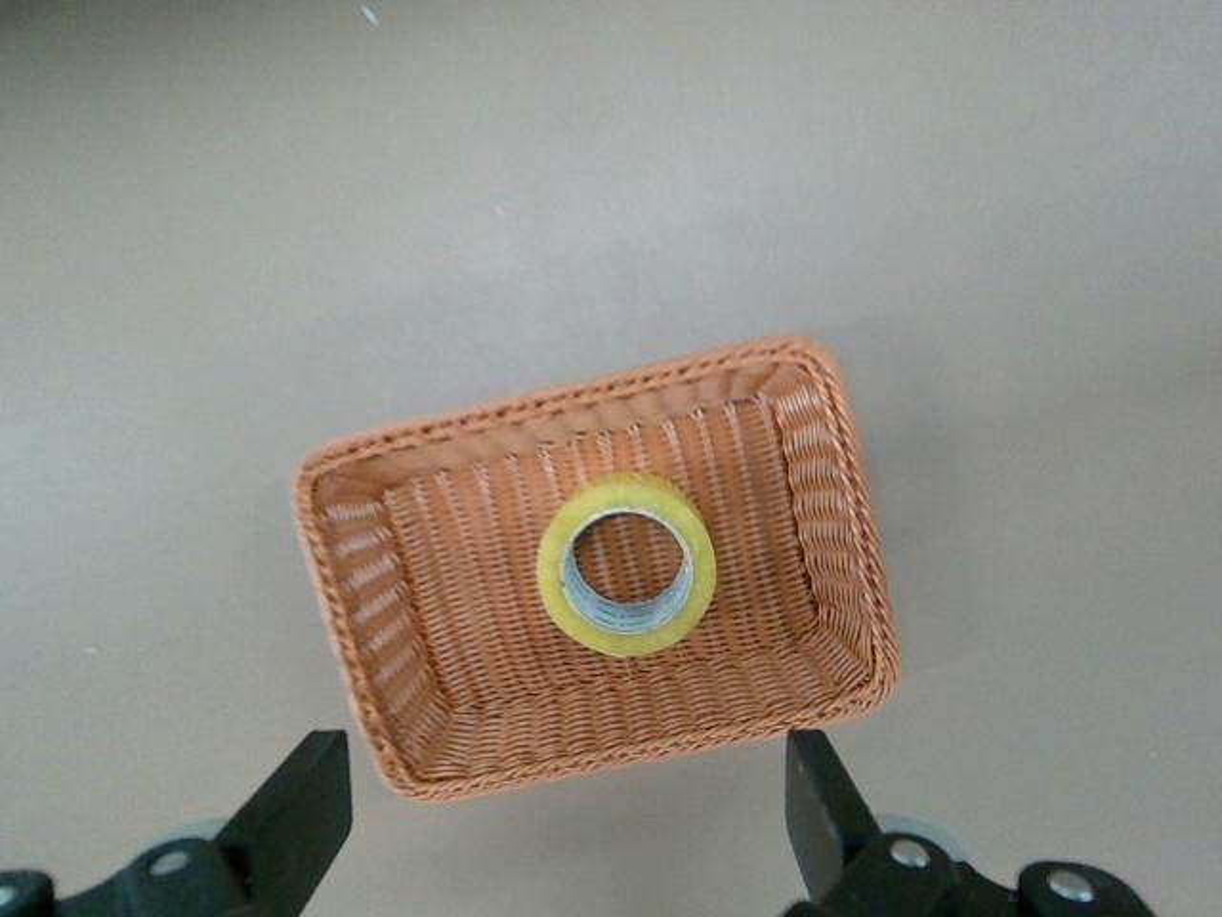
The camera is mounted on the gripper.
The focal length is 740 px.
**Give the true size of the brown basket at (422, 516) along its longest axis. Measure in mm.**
339 mm

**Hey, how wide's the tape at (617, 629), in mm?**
109 mm

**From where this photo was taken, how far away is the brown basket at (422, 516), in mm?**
509 mm

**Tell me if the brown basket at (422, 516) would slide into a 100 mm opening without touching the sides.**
No

